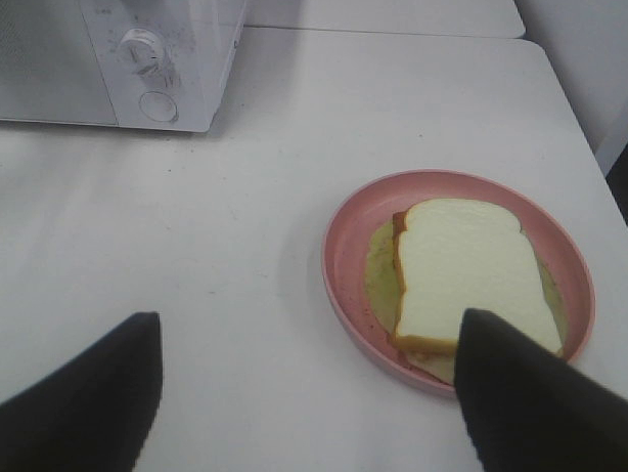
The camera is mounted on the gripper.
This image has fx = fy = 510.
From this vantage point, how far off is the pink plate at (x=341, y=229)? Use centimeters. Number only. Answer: 44.0
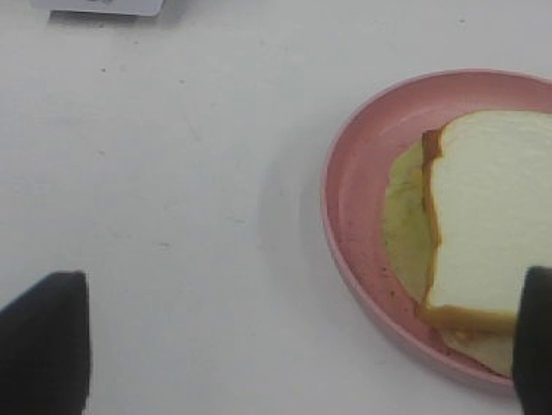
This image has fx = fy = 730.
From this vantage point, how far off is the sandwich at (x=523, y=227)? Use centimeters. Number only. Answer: 36.8
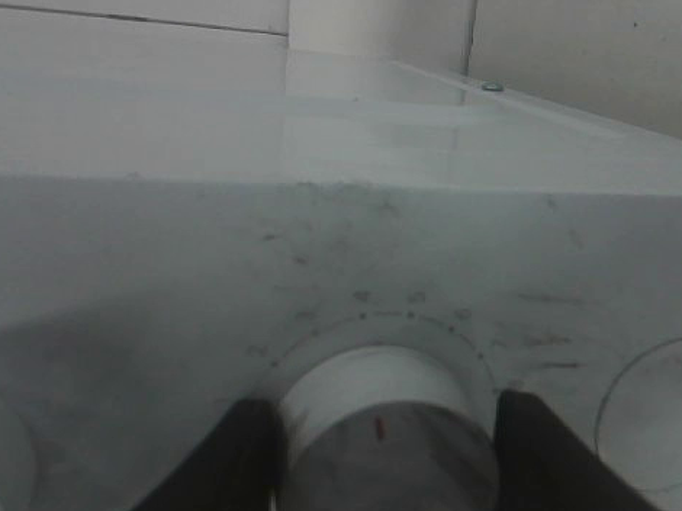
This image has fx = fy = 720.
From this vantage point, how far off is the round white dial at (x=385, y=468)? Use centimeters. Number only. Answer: 11.2
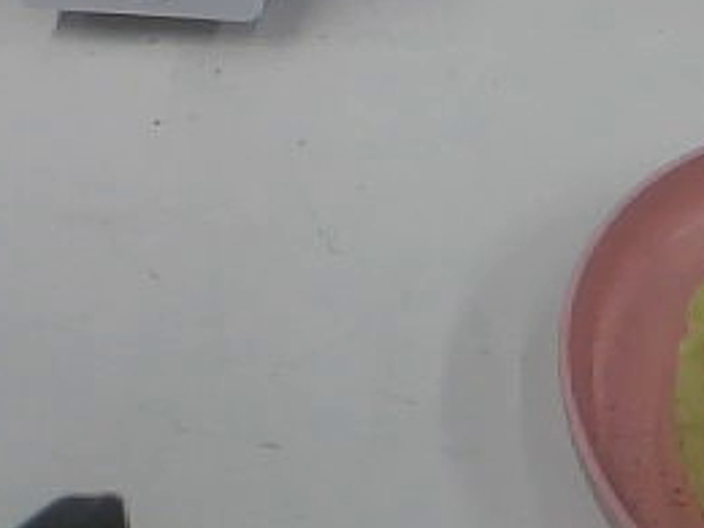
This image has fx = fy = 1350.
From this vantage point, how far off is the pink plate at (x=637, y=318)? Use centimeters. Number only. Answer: 43.3
